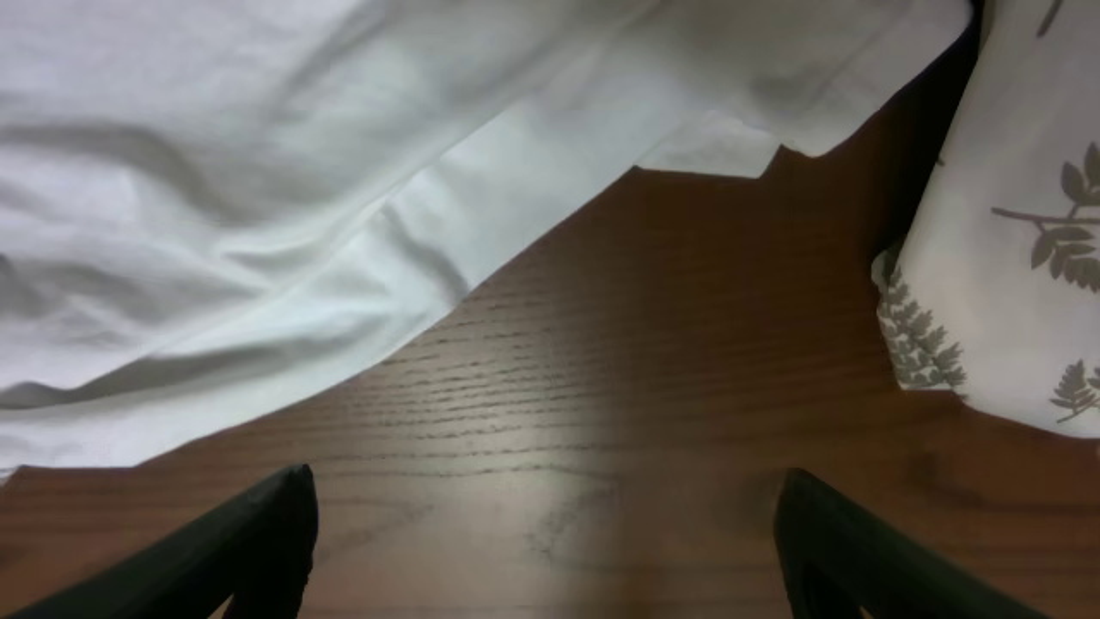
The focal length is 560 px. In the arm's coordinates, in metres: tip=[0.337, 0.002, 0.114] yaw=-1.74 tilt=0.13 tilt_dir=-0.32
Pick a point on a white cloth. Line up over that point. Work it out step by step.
White cloth: pixel (287, 164)
Spot straight below the gripper: (540, 299)
Gap right in the picture ≈ -0.090 m
Gap up in the picture ≈ 0.052 m
Picture right, in the arm's axes = (cos(yaw), sin(yaw)) = (cos(-1.74), sin(-1.74)) = (-0.168, -0.986)
Picture up, in the arm's axes = (-sin(yaw), cos(yaw)) = (0.986, -0.168)
Move = gap right × picture right + gap up × picture up = -0.090 × (-0.168, -0.986) + 0.052 × (0.986, -0.168) = (0.066, 0.080) m
New position = tip + move = (0.337, 0.002) + (0.066, 0.080) = (0.403, 0.082) m
Length of the move = √(0.066² + 0.080²) = 0.104 m
Lined up before the move (within 0.02 m)? 0.104 ≥ 0.02, so no
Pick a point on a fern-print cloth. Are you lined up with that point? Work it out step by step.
Fern-print cloth: pixel (990, 298)
Spot straight below the gripper: (540, 299)
Gap right in the picture ≈ 0.139 m
Gap up in the picture ≈ 0.014 m
Picture right, in the arm's axes = (cos(yaw), sin(yaw)) = (cos(-1.74), sin(-1.74)) = (-0.168, -0.986)
Picture up, in the arm's axes = (-sin(yaw), cos(yaw)) = (0.986, -0.168)
Move = gap right × picture right + gap up × picture up = 0.139 × (-0.168, -0.986) + 0.014 × (0.986, -0.168) = (-0.010, -0.139) m
New position = tip + move = (0.337, 0.002) + (-0.010, -0.139) = (0.327, -0.137) m
Length of the move = √((-0.010)² + (-0.139)²) = 0.139 m
Lined up (within 0.02 m)? 0.139 ≥ 0.02, so no
